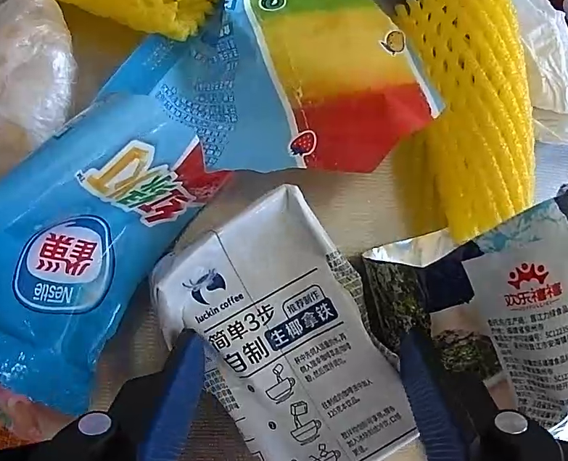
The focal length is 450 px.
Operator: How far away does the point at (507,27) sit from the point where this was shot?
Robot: About 12.1cm
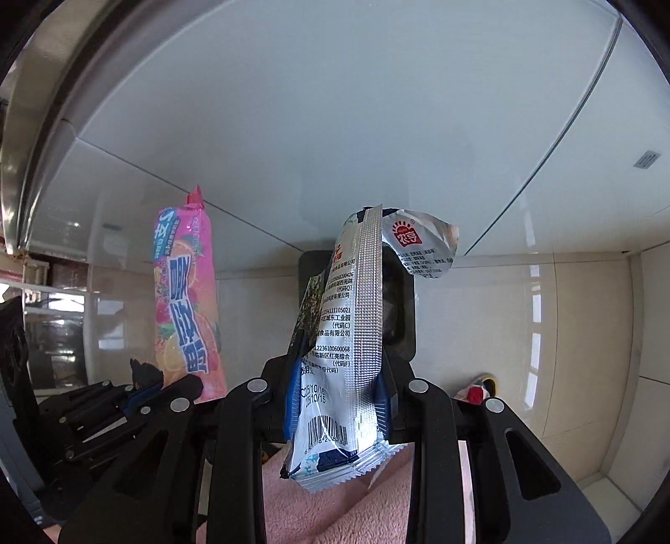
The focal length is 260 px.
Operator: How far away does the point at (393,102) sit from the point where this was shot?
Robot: About 13.1cm
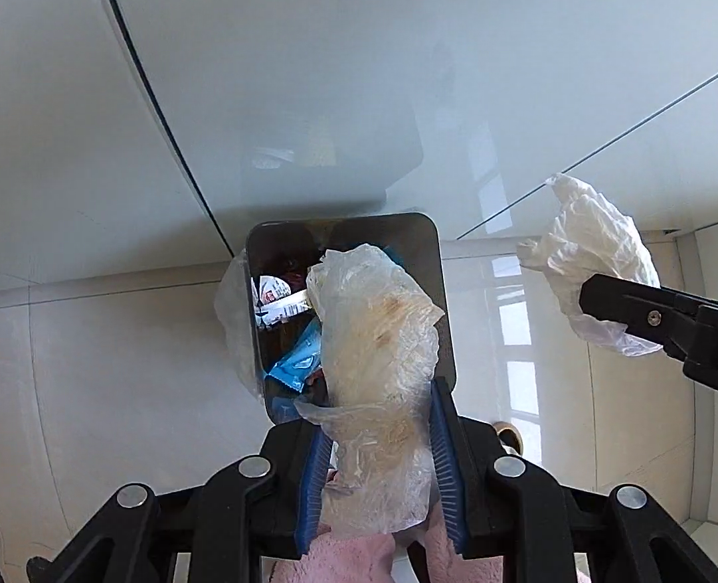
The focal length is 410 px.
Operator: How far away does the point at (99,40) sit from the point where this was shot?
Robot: About 13.2cm
